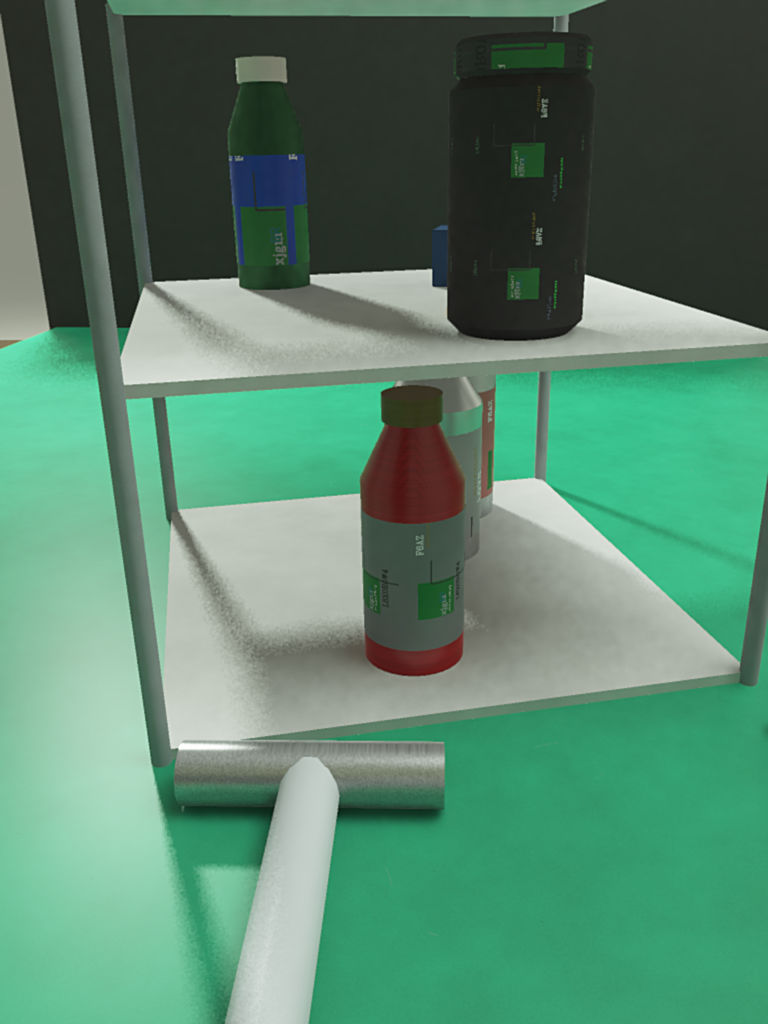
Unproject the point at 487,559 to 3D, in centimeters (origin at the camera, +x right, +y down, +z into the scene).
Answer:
(6.7, 3.1, 59.2)

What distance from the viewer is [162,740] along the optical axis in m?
0.40

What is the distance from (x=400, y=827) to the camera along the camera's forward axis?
368mm

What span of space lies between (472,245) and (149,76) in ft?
3.58

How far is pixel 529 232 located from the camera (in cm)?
38.7

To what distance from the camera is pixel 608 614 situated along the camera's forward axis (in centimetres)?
51.9

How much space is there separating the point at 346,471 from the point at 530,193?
418 millimetres

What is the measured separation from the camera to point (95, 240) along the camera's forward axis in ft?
1.06

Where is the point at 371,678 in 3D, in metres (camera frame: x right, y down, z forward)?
(-0.006, 0.085, 0.462)

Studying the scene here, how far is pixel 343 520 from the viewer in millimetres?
659

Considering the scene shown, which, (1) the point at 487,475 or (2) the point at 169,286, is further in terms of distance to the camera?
(1) the point at 487,475

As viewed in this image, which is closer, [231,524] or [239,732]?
[239,732]

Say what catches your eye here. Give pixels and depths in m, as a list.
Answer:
- bottle (413, 538): 0.434 m

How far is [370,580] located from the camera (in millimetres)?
455

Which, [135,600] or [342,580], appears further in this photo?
[342,580]

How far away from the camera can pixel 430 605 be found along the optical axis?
0.45 metres

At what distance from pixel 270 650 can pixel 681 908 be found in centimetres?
24.4

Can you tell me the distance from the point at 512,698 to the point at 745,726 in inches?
4.29
